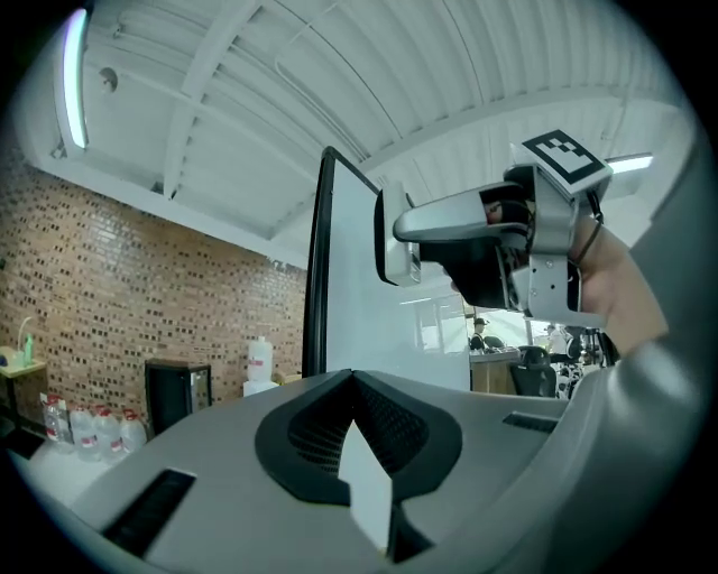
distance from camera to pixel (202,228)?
around 160.5 centimetres
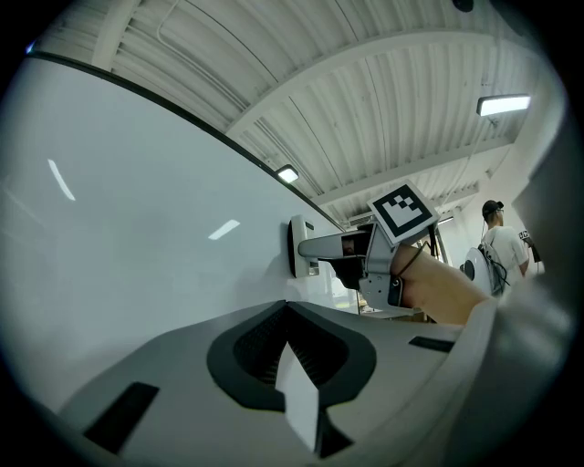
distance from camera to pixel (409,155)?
around 151.1 centimetres
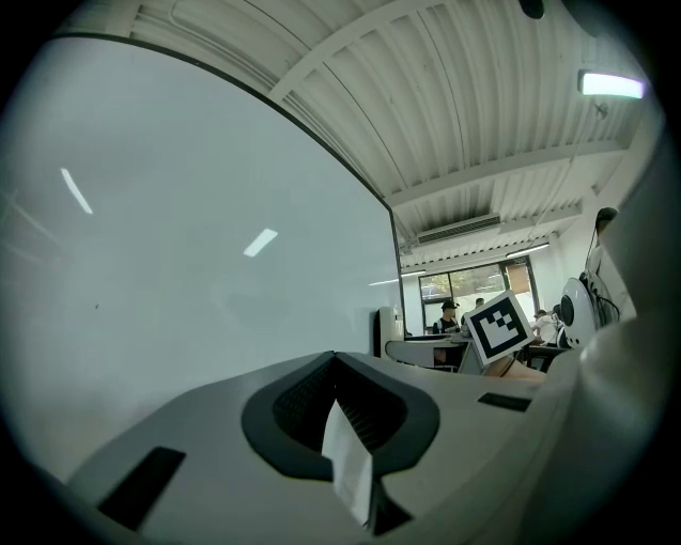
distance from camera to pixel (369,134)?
around 121.5 centimetres
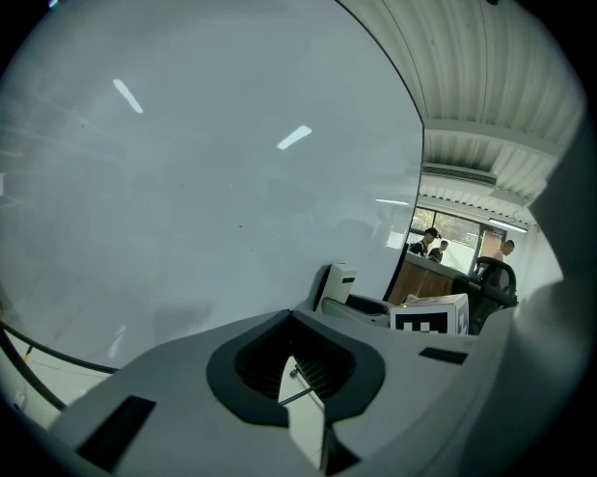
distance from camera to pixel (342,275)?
around 23.2 centimetres
